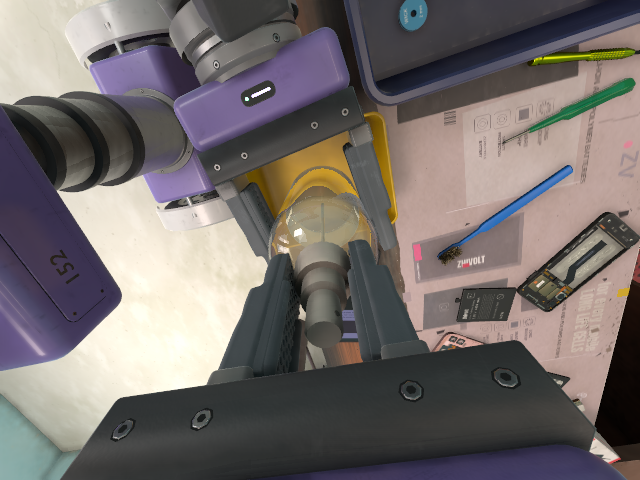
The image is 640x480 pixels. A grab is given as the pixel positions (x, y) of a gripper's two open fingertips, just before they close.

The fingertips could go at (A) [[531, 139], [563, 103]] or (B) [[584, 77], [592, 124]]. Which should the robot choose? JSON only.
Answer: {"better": "B", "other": "slips"}

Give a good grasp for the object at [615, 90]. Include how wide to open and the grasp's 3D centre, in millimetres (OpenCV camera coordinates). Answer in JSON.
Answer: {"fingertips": [[560, 97], [564, 128]], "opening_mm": 36, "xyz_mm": [274, -143, 320]}

